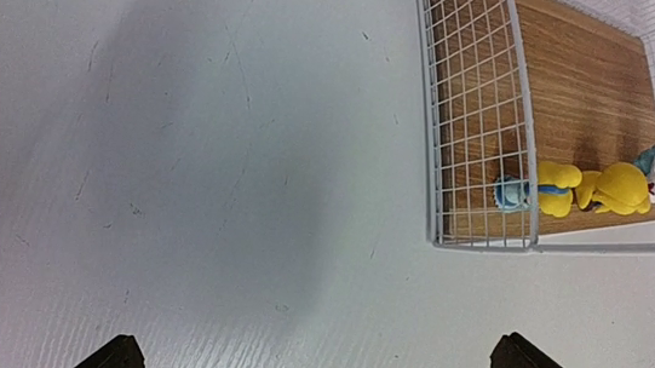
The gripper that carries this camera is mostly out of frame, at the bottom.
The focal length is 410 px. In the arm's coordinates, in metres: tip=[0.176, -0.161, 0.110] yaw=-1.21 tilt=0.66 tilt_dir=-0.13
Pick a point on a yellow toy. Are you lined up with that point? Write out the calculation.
Yellow toy: pixel (616, 189)
Going straight down, the gripper lands at: (241, 285)
Gap right in the picture ≈ 0.231 m
Gap up in the picture ≈ 0.046 m
Picture right, in the arm's axes = (cos(yaw), sin(yaw)) = (cos(-1.21), sin(-1.21)) = (0.353, -0.936)
Picture up, in the arm's axes = (-sin(yaw), cos(yaw)) = (0.936, 0.353)
Move = gap right * picture right + gap up * picture up = 0.231 * (0.353, -0.936) + 0.046 * (0.936, 0.353) = (0.125, -0.200) m
New position = tip + move = (0.176, -0.161) + (0.125, -0.200) = (0.301, -0.361) m
Distance to move = sqrt(0.125^2 + (-0.200)^2) = 0.236 m
Lined up (within 0.02 m)? 0.236 >= 0.02, so no
